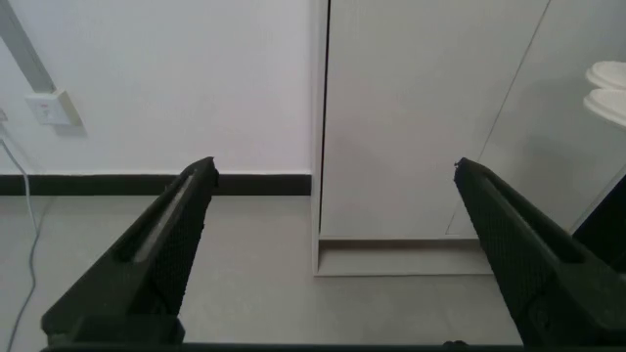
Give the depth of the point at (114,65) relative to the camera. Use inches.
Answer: 26.1 inches
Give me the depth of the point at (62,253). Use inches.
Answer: 29.3 inches
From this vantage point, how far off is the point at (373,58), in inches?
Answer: 15.5 inches
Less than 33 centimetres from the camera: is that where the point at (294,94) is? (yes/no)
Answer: no
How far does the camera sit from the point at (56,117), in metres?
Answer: 0.707 metres
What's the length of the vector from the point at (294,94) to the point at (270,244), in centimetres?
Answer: 35.8 centimetres
